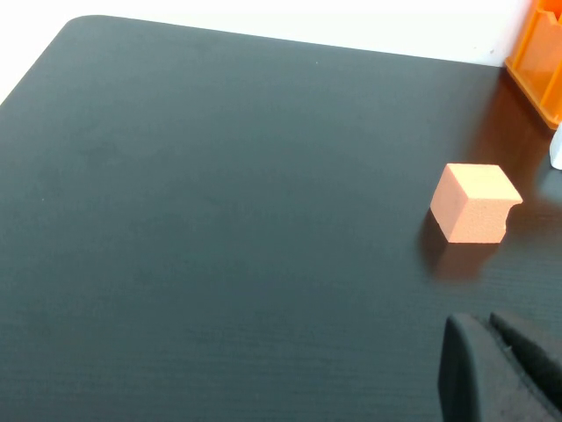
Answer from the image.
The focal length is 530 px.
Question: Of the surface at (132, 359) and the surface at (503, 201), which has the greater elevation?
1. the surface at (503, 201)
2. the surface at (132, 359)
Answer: 1

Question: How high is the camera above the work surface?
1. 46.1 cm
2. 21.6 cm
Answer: 2

